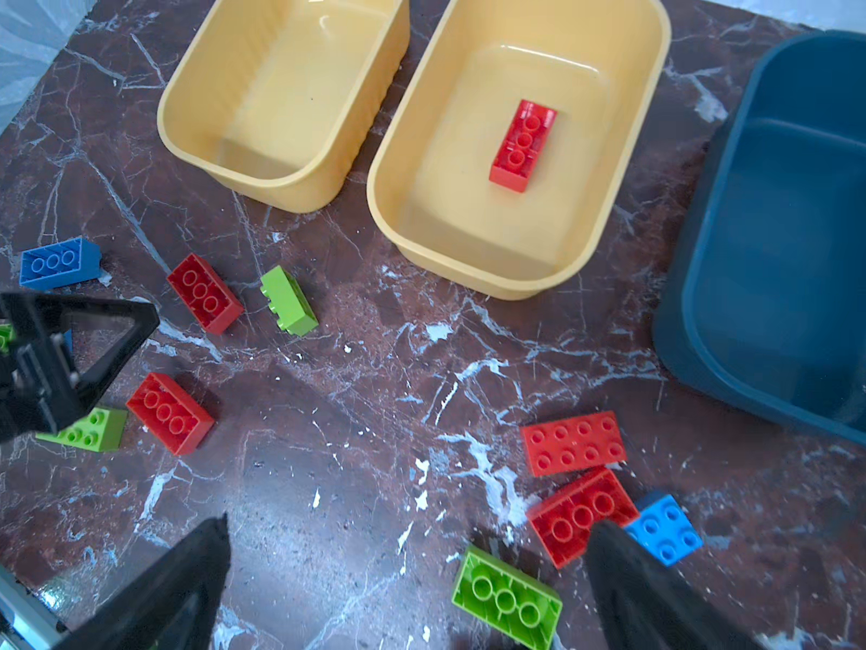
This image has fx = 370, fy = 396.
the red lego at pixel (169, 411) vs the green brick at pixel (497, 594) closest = The green brick.
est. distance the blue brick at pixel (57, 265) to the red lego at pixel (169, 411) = 18.2 centimetres.
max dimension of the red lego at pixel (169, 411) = 7.0 centimetres.
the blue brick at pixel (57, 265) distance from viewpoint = 34.3 centimetres.
